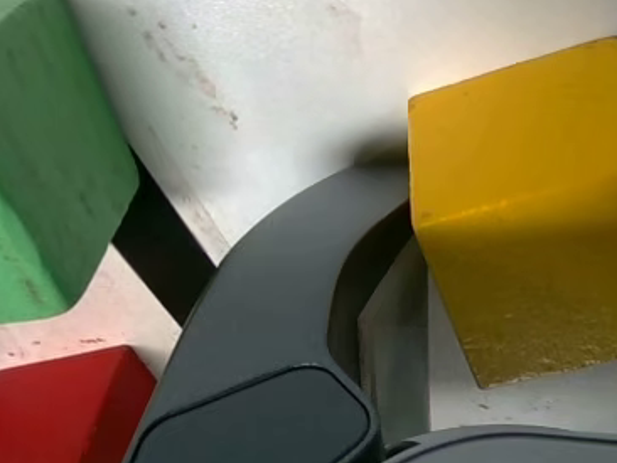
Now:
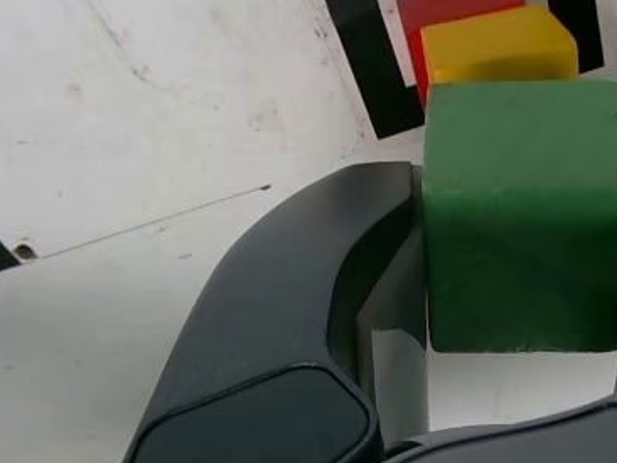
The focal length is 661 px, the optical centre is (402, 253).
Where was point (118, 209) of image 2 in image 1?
out of view
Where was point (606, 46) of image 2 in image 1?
hidden
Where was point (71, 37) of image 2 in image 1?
out of view
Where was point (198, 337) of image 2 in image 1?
on the gripper
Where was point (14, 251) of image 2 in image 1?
out of view
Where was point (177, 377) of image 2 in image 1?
on the gripper
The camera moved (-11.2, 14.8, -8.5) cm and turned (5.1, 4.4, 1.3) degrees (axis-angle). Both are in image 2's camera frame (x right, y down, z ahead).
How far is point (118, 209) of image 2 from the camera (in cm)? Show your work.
In image 1: out of view, so can't triangulate
Depth by eye ~ 28.6 cm
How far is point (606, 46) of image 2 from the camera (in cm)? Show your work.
In image 1: hidden, so can't triangulate
Depth by eye ~ 26.5 cm
